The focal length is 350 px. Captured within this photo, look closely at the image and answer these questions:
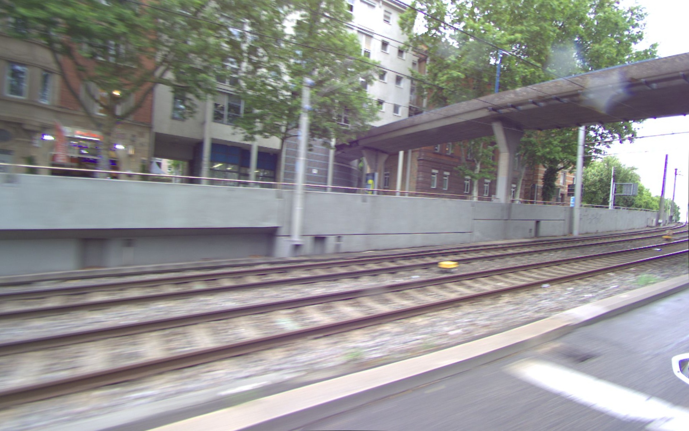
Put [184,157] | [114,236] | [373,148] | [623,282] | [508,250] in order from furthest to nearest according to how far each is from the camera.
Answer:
[184,157] > [373,148] > [508,250] > [114,236] > [623,282]

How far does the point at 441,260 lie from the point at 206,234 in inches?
293

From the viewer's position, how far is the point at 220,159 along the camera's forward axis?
95.8 feet

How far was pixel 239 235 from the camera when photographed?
11844 mm

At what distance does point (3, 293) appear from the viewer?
24.7 feet

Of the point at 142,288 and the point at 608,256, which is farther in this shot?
the point at 608,256

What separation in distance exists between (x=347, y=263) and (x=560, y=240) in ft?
44.5

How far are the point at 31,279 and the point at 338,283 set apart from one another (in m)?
7.26

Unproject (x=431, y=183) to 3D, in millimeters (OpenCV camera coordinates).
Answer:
(9298, -3628, 38754)

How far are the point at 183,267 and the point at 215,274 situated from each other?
66.1 inches

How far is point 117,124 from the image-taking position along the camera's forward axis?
76.5 feet

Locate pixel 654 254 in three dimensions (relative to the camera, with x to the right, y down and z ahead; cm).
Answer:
(1176, 133, 1352)

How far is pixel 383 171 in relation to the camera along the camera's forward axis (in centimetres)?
4312

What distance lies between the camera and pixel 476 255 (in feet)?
40.4

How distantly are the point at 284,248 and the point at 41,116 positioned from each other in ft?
65.1

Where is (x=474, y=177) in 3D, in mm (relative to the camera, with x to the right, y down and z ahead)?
(12334, -3756, 34100)

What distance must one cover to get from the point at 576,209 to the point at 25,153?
35.0 m

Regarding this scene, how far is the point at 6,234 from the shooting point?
813 cm

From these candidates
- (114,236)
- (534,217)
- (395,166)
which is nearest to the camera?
(114,236)

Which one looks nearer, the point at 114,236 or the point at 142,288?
the point at 142,288

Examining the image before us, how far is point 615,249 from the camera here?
599 inches

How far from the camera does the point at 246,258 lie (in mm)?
11906

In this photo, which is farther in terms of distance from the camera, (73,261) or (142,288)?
(73,261)
